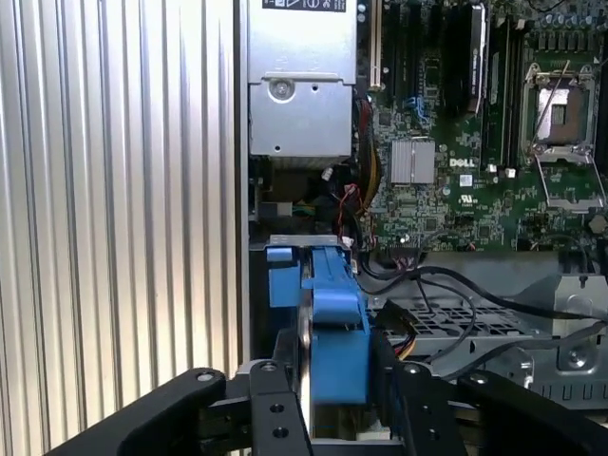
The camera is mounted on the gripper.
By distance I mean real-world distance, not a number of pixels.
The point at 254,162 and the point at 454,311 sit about 271 millimeters from each other.
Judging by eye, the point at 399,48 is 369 millimeters from the camera.
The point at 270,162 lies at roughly 274 millimeters from the camera.
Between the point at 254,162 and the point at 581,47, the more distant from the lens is the point at 581,47.
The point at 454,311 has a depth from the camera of 396 millimeters.
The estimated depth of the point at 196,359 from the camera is 412 millimeters.
